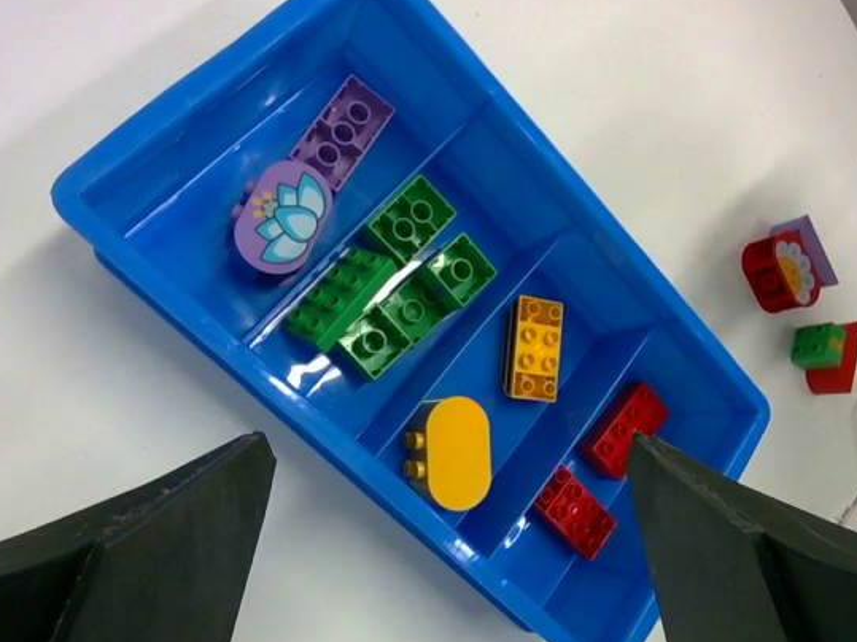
Judging by the camera image, is 'the gripper is not to the left of the green brick @ [329, 307]' false or true?
(A) false
(B) true
(B)
Which side of the yellow lego @ [530, 358], right or left in the camera view, faces away from the green brick @ [329, 307]?
(A) right
(B) left
(A)
